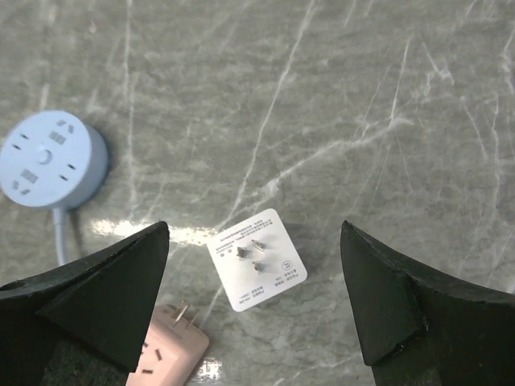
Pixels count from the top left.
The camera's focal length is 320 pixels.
Q1. For alignment with the pink block at (x=164, y=354), would you move the gripper left or right?
A1. Left.

Q2. What is the projected distance from the fingertips to the white plug at (x=256, y=258) along the approach direction?
A2. 30 millimetres.

Q3. Is the white plug at (x=256, y=258) within 30 millimetres of the gripper's line of approach? (yes/no)
A3. No.

